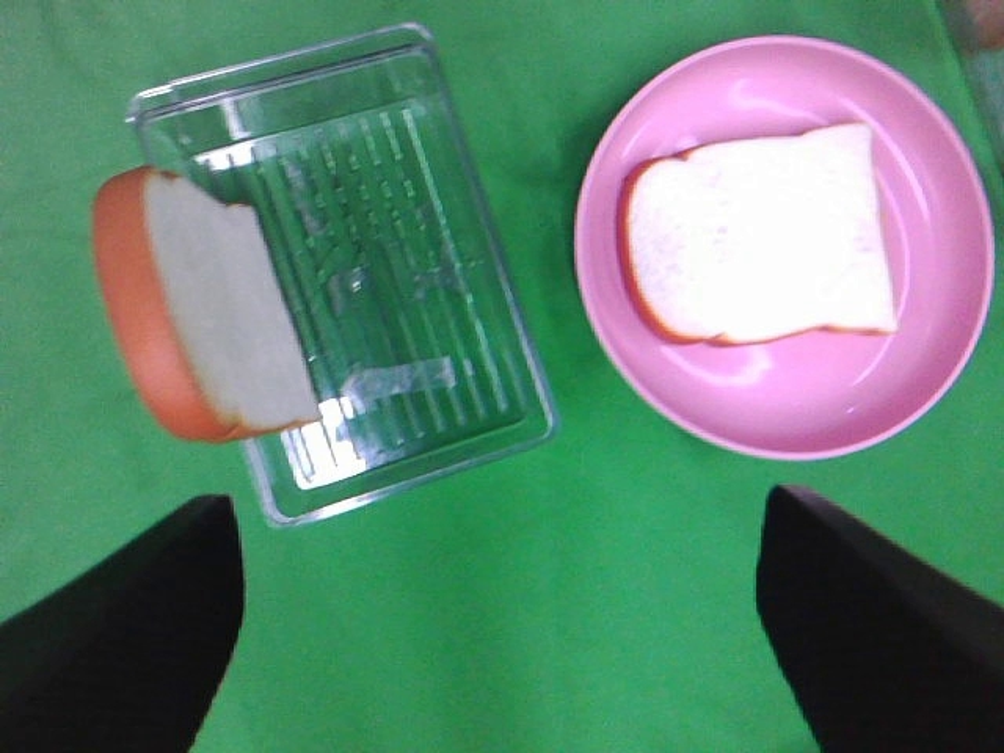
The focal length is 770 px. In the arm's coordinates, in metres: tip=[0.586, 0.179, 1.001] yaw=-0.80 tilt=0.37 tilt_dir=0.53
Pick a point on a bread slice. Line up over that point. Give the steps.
Bread slice: at (750, 243)
Where the gripper would land: (435, 404)
Gap right in the picture: about 0.152 m
Gap up in the picture: about 0.084 m
Picture right, in the arm's axes = (cos(yaw), sin(yaw)) = (cos(-0.80), sin(-0.80)) = (0.697, -0.717)
Picture up, in the arm's axes = (-sin(yaw), cos(yaw)) = (0.717, 0.697)
Move = gap right * picture right + gap up * picture up = 0.152 * (0.697, -0.717) + 0.084 * (0.717, 0.697) = (0.166, -0.050) m
New position = tip + move = (0.586, 0.179) + (0.166, -0.050) = (0.752, 0.129) m
Distance to move = sqrt(0.166^2 + (-0.050)^2) = 0.173 m
Lined up already (within 0.02 m)? 0.173 >= 0.02, so no
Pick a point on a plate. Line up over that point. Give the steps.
Plate: at (810, 396)
Where the gripper would land: (435, 404)
Gap right in the picture: about 0.193 m
Gap up in the picture: about 0.008 m
Picture right, in the arm's axes = (cos(yaw), sin(yaw)) = (cos(-0.80), sin(-0.80)) = (0.697, -0.717)
Picture up, in the arm's axes = (-sin(yaw), cos(yaw)) = (0.717, 0.697)
Move = gap right * picture right + gap up * picture up = 0.193 * (0.697, -0.717) + 0.008 * (0.717, 0.697) = (0.140, -0.133) m
New position = tip + move = (0.586, 0.179) + (0.140, -0.133) = (0.726, 0.046) m
Distance to move = sqrt(0.140^2 + (-0.133)^2) = 0.193 m
Lined up already (within 0.02 m)? 0.193 >= 0.02, so no
